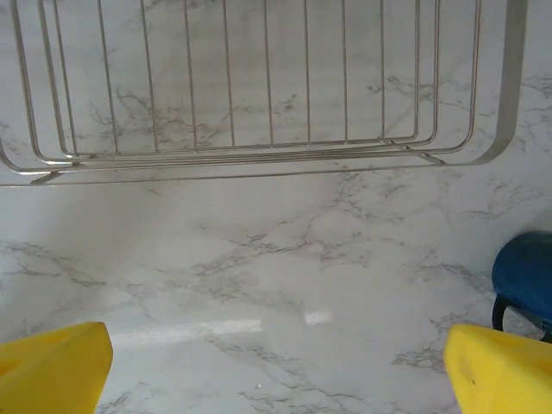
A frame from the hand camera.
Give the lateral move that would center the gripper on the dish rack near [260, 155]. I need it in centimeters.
1.7 centimetres left
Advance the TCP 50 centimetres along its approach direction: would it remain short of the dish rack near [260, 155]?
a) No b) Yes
a
